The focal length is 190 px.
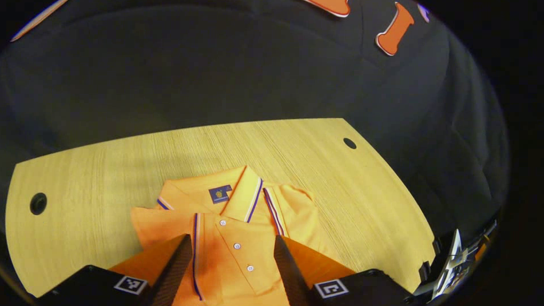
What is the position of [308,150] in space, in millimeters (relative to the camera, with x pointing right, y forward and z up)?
(92, 453, 7)

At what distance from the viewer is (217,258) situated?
20.0 centimetres

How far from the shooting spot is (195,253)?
7.67 inches

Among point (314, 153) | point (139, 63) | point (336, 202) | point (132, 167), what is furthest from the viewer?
point (314, 153)

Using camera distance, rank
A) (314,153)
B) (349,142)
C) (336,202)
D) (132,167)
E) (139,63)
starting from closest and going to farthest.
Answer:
(139,63), (132,167), (336,202), (314,153), (349,142)

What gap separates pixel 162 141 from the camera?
334 mm

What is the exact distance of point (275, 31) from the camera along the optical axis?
0.277m

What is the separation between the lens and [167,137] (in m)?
0.347

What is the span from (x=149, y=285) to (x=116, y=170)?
0.980 feet

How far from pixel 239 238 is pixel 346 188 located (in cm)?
27.1

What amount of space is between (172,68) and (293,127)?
354 millimetres

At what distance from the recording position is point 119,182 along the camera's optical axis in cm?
23.0

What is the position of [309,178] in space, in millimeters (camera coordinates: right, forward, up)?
(80, 380, -59)

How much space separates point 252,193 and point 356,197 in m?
0.247

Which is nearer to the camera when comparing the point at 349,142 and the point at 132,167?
the point at 132,167

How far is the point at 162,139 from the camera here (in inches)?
13.35

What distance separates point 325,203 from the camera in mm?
340

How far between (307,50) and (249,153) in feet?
0.956

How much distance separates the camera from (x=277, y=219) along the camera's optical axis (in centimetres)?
27.2

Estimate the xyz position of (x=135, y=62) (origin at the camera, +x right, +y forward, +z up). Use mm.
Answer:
(-206, 198, 176)

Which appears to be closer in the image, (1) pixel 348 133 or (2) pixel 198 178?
(2) pixel 198 178

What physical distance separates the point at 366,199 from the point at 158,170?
45.3 cm

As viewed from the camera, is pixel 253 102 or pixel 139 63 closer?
pixel 139 63
